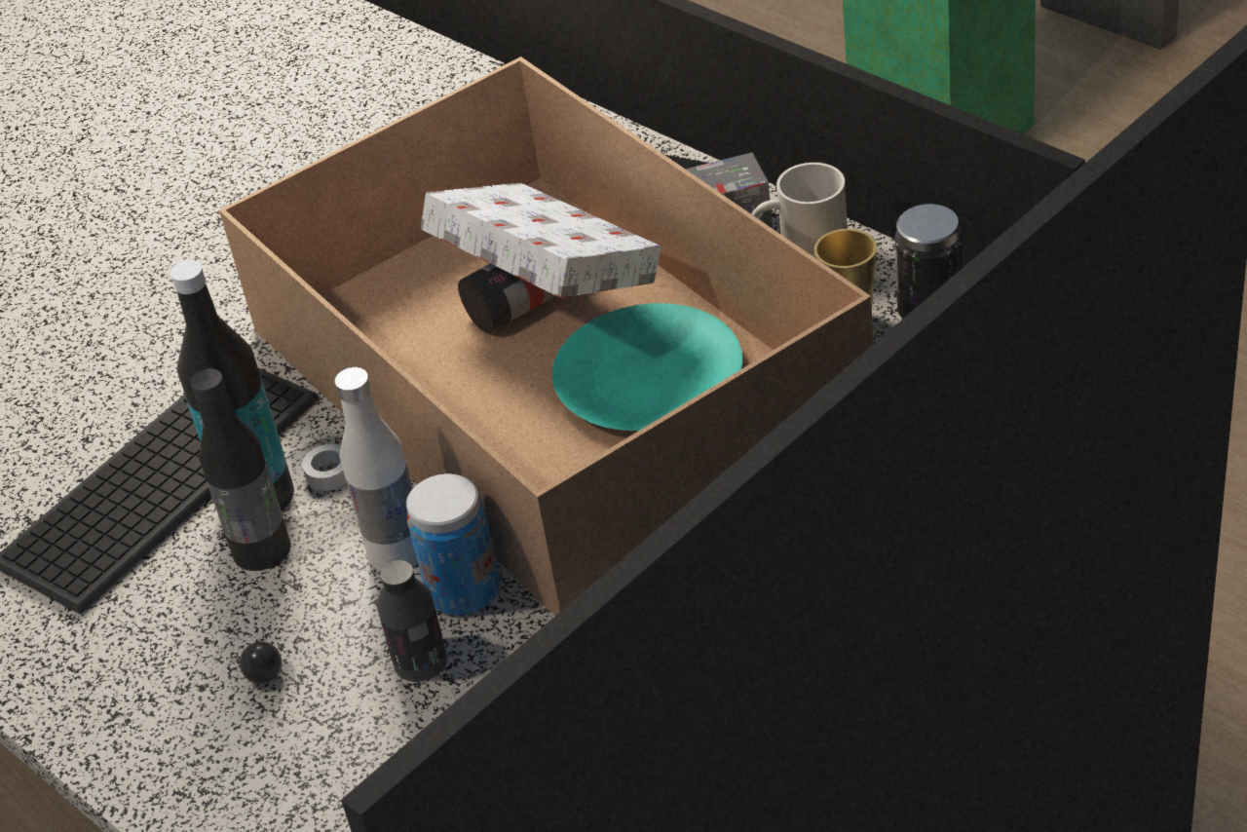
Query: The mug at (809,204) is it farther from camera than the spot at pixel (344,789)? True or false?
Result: True
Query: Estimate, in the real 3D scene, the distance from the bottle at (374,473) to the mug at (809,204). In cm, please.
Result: 60 centimeters
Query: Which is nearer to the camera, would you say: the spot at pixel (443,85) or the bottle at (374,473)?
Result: The bottle at (374,473)
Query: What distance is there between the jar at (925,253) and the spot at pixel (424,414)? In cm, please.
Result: 55 centimeters
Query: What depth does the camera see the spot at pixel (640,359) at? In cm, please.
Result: 236 centimeters
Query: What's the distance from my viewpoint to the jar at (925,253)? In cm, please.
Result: 228 centimeters
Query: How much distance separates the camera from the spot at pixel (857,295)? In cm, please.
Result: 215 centimeters
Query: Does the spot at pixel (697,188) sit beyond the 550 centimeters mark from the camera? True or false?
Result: False
